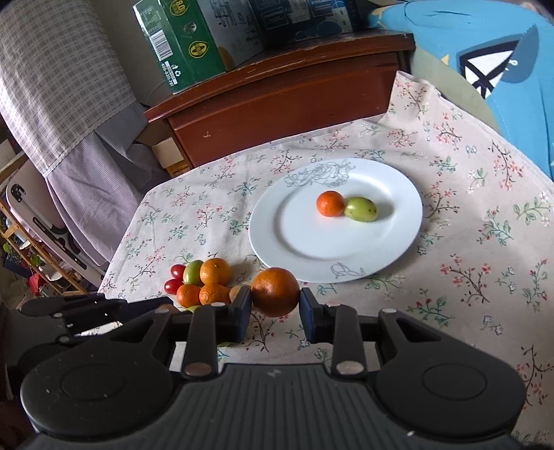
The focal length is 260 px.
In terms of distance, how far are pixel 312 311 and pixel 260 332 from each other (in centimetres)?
14.2

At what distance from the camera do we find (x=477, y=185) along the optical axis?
231 mm

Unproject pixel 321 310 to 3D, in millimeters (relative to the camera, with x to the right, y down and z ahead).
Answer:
(20, 32, 102)

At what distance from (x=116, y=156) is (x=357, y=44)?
598mm

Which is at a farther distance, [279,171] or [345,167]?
[279,171]

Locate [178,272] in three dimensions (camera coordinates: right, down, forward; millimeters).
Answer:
(-119, 49, 304)

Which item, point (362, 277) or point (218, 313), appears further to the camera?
point (362, 277)

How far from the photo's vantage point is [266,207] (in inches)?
13.17

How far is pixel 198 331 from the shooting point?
2.97 inches

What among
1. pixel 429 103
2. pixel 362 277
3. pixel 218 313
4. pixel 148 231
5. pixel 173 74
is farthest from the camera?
pixel 148 231

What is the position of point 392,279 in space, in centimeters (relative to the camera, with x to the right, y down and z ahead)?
(11.0, 4.3, 21.8)

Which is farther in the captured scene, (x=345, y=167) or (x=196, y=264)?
(x=345, y=167)

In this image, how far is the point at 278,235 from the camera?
0.300m

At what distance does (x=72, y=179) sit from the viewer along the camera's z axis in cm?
53.0

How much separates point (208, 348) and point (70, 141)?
69.6 cm

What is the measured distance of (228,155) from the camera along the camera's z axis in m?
0.484

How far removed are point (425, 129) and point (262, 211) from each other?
28.6 centimetres

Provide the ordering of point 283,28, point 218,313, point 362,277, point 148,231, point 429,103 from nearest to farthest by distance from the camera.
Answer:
1. point 218,313
2. point 362,277
3. point 429,103
4. point 148,231
5. point 283,28

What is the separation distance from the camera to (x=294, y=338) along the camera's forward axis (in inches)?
8.36

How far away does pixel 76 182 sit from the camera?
0.537 m

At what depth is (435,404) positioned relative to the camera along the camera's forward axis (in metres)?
0.038

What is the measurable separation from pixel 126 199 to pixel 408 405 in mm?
722

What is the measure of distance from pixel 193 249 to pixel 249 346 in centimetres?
17.5
